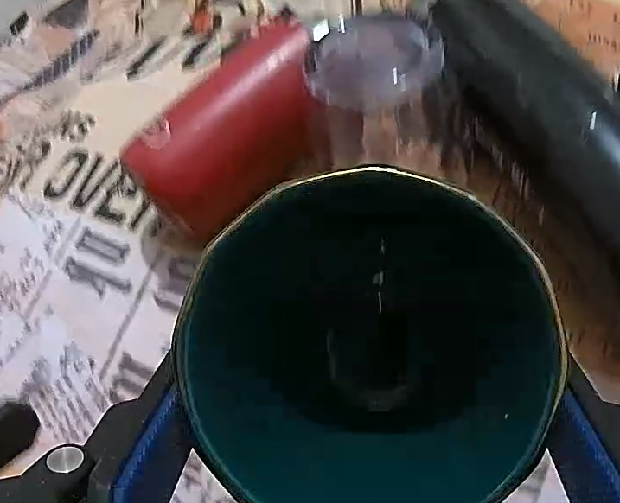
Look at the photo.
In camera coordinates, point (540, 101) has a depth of 18.1 centimetres.
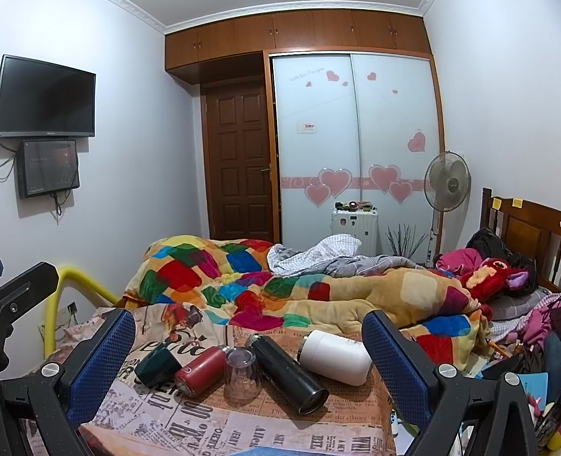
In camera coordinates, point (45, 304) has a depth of 96.4 centimetres.
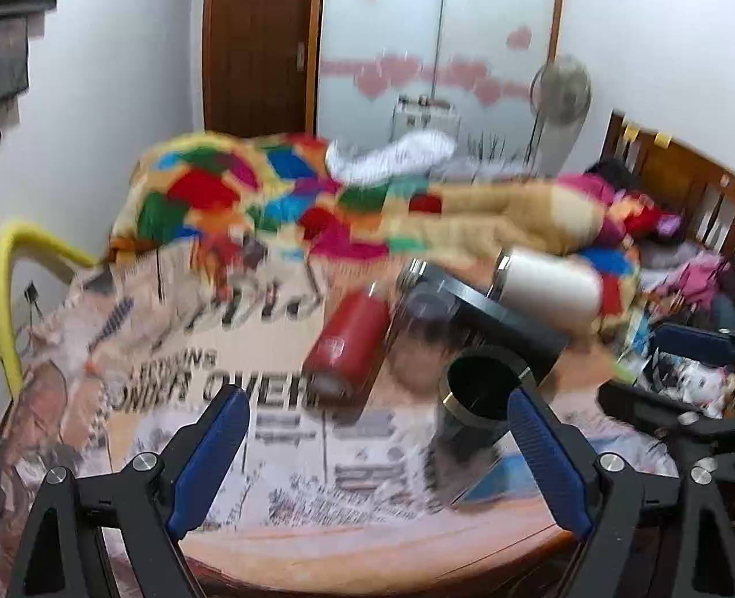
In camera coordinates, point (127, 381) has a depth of 37.4 centimetres.
